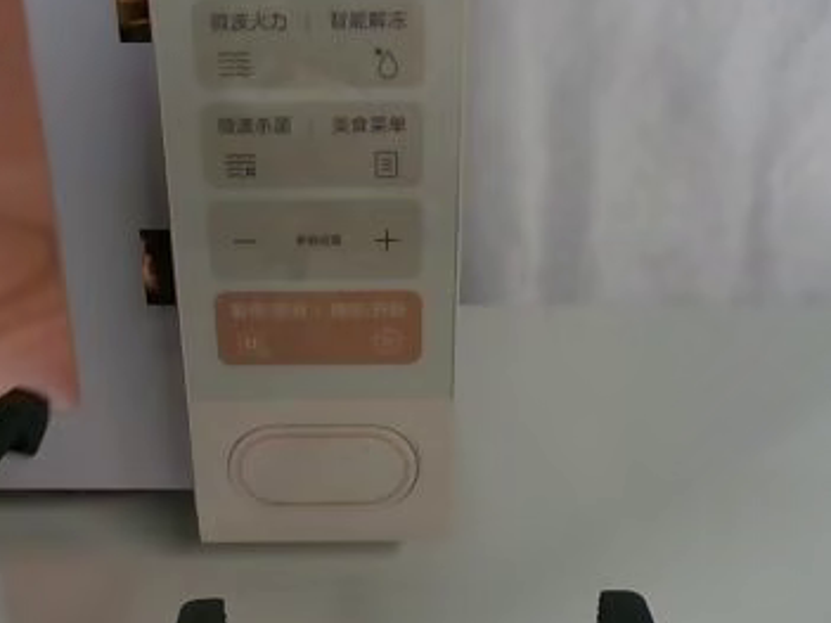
Measured across, the orange button seen at (266, 330) comes to 0.021 m.
The estimated length of the orange button seen at (266, 330) is 0.058 m.
The range from the camera to the orange button seen at (266, 330) is 0.267 m.
